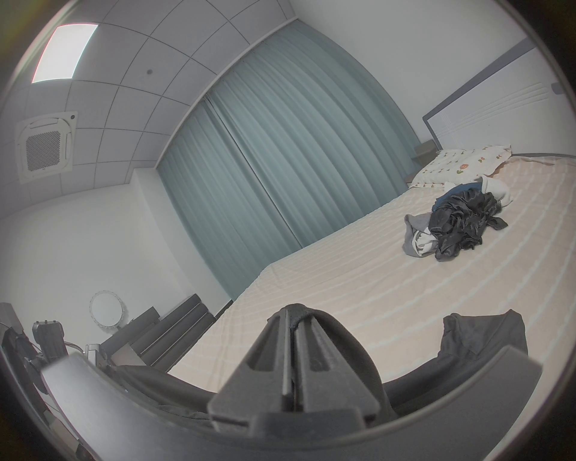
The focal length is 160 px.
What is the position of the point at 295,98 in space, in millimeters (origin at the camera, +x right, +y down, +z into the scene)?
(93, -1436, 1375)

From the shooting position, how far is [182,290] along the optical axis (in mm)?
2150

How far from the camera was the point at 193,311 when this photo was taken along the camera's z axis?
1.92 meters

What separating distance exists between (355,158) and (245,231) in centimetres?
157.5

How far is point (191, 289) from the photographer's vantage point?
209.5 centimetres

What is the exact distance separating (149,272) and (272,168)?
234.5 cm

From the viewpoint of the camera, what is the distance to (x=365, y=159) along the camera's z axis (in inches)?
53.83

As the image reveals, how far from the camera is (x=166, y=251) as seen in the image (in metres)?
2.03

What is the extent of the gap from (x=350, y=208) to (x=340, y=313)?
4.329 feet

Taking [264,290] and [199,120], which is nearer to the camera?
[264,290]

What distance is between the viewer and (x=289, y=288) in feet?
2.67

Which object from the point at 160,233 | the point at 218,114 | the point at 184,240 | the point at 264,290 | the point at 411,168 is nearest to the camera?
the point at 264,290

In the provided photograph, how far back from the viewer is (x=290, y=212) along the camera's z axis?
1.76 m

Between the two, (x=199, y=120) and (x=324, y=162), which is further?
(x=199, y=120)

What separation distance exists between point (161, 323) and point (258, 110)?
2.89m

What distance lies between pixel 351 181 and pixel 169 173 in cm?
282.7

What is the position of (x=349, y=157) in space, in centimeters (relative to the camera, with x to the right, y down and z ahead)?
(63.1, -73.8, 140.7)

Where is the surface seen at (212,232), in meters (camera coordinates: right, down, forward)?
(-1.126, 0.029, 2.223)

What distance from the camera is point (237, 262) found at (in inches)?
87.64

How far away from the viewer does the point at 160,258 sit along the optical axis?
2075mm

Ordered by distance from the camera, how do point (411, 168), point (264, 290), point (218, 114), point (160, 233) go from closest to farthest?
1. point (264, 290)
2. point (411, 168)
3. point (218, 114)
4. point (160, 233)

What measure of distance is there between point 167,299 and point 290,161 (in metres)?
2.58

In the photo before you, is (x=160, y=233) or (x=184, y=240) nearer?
(x=160, y=233)
